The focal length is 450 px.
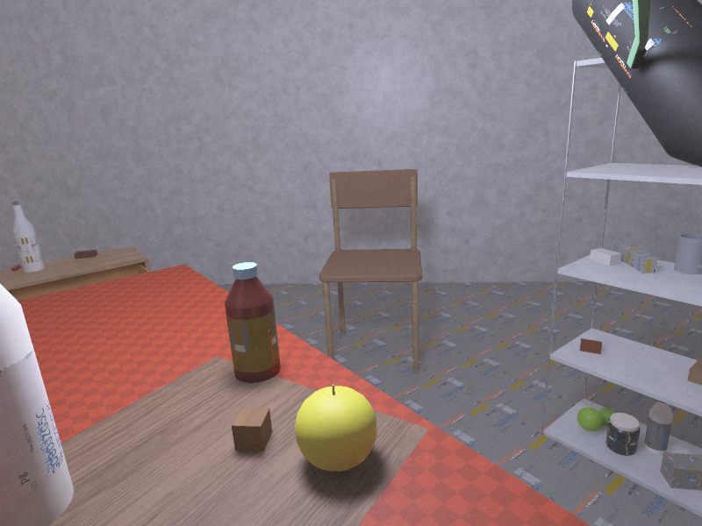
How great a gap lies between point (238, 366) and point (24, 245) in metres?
1.812

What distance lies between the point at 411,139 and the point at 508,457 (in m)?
1.959

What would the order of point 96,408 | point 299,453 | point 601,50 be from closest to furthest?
point 299,453 < point 601,50 < point 96,408

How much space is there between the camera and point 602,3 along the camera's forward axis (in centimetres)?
47.7

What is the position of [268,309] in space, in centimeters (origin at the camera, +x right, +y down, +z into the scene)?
(-10.4, 6.0, 57.6)

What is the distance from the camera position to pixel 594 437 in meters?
1.541

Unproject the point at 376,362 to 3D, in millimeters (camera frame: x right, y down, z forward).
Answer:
(117, 465, 2117)

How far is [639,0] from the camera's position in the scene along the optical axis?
1.215 feet

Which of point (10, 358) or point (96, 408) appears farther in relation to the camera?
point (96, 408)

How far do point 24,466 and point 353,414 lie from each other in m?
0.271

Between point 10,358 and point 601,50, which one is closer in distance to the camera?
point 10,358

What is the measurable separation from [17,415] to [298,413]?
0.226 m

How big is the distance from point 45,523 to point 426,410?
59.45 inches

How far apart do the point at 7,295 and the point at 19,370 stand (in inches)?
2.35

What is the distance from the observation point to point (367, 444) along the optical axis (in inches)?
16.18

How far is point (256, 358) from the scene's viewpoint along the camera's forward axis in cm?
57.9

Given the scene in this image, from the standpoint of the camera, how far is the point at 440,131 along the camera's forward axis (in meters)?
2.806

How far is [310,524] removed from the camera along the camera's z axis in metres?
0.375

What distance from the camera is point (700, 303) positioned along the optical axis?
1127 mm

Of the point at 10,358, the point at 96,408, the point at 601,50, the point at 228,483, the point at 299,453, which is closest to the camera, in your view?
the point at 10,358

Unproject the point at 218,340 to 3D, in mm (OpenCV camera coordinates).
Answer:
(-208, 122, 712)

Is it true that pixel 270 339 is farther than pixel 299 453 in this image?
Yes

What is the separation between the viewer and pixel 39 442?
377 millimetres
